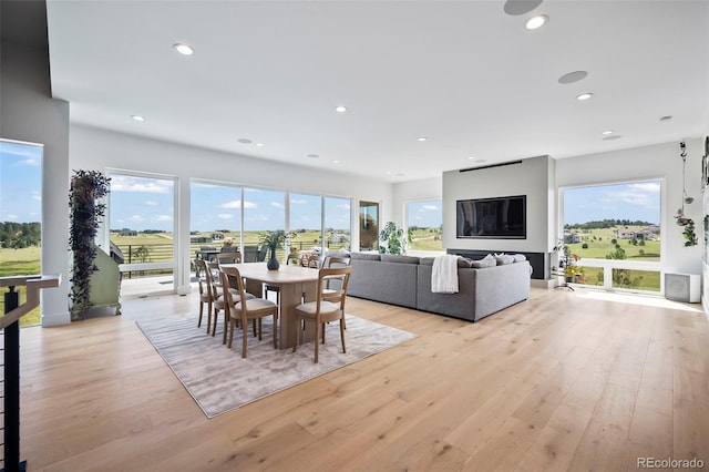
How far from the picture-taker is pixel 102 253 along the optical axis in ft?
15.2

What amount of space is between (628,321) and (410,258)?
9.85 feet

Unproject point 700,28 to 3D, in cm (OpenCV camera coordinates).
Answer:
(277, -166, 250)

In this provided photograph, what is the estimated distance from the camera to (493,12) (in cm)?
229

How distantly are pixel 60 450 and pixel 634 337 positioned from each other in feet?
17.0

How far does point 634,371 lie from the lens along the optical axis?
2711mm

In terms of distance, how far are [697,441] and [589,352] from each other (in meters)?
1.36

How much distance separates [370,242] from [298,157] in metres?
3.97

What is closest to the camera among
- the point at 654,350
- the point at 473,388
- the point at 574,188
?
the point at 473,388

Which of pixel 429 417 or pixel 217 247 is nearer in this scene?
pixel 429 417

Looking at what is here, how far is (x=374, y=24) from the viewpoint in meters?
2.44

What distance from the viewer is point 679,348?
3.24m

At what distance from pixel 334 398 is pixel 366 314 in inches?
90.5

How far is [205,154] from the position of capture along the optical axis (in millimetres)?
6246

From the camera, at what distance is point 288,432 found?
1.88 metres

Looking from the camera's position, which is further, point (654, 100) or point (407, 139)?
point (407, 139)

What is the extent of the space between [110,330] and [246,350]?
82.6 inches

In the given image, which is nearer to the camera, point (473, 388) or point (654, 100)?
point (473, 388)

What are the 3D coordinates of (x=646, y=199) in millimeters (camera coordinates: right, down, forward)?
(5637, -695, 6031)

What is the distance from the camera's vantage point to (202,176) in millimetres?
6184

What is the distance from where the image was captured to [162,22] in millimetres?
2438

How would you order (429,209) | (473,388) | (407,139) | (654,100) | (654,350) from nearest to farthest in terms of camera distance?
(473,388)
(654,350)
(654,100)
(407,139)
(429,209)

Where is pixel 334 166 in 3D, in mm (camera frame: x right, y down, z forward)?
(-515, -1741, 7852)
